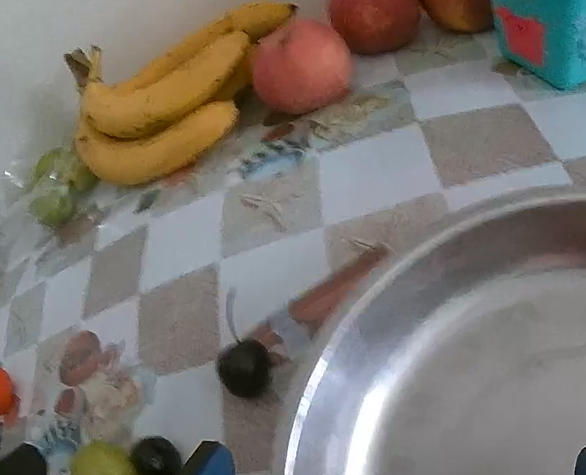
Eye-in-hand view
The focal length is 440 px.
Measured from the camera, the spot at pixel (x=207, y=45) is 33.8 cm away.
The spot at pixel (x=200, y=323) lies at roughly 24.3 cm from the camera.
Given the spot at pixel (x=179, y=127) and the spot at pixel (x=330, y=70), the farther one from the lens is the spot at pixel (x=179, y=127).
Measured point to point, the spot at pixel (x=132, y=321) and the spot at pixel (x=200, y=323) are 6.1 cm apart.
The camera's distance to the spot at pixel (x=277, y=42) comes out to 29.4 cm.
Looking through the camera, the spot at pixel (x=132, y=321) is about 27.3 cm away.
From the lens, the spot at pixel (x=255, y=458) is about 18.4 cm away.
